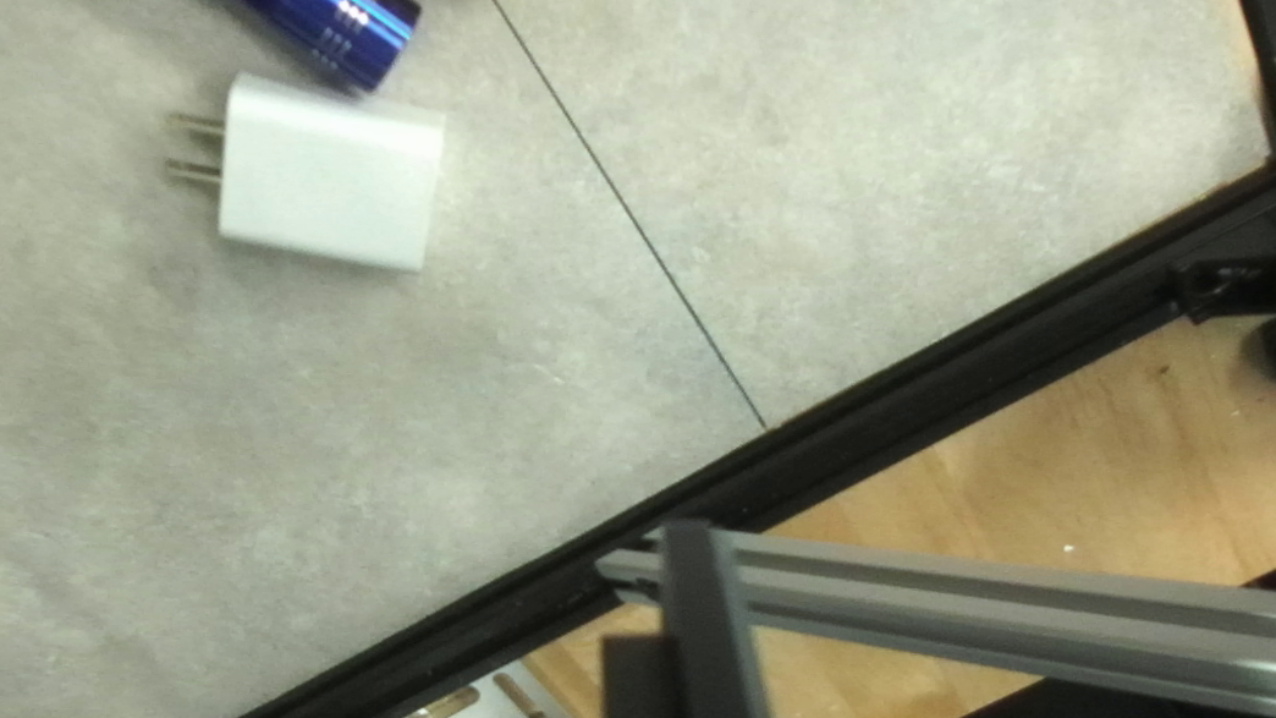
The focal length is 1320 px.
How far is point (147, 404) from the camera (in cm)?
38.5
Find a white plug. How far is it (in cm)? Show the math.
Position in the image: (323, 176)
Endpoints: (288, 249), (316, 93)
Size in the image = √((316 − 288)² + (249 − 93)²) = 158 px
Actual size ≈ 3.9 cm
Distance = focal length × actual size ÷ size in the image = 1320 × 3.9 ÷ 158 = 32.6 cm
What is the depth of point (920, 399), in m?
0.387
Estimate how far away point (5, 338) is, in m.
0.370
